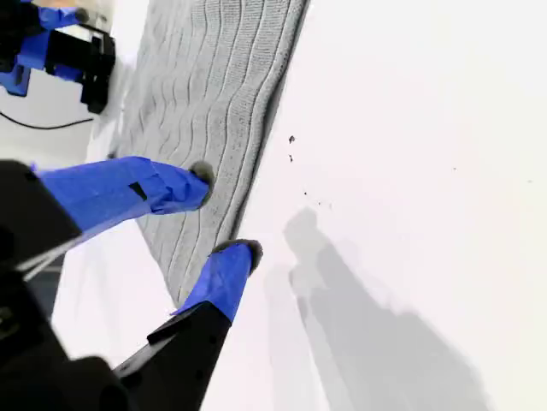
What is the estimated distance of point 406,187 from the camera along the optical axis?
0.14 metres

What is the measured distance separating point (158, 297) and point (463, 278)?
0.878 ft

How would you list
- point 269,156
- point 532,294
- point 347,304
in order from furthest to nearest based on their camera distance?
1. point 269,156
2. point 347,304
3. point 532,294

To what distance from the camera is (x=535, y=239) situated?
0.330ft

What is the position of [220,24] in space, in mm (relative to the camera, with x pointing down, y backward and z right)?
(-133, -287, -41)

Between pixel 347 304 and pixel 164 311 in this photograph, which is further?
pixel 164 311

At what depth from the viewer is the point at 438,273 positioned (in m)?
0.12

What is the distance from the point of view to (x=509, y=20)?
4.41 inches

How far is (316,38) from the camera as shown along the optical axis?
0.19 m

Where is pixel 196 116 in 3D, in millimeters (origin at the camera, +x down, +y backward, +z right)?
(-70, -306, -64)

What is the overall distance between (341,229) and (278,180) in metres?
0.06

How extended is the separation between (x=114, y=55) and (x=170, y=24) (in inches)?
12.83

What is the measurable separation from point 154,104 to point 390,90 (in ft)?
1.10

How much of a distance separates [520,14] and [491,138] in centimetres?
3.6

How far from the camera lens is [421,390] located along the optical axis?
12.1 cm

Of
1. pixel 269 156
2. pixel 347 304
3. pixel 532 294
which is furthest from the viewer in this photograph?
pixel 269 156

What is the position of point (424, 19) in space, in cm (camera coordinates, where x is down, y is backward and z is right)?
(-6.6, -13.8, 5.2)

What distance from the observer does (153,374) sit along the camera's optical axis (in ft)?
0.26

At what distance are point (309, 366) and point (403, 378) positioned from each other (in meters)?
0.05

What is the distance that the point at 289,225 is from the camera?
0.616 feet

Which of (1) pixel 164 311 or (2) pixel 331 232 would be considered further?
(1) pixel 164 311

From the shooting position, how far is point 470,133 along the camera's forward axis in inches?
4.66

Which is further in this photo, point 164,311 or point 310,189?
point 164,311
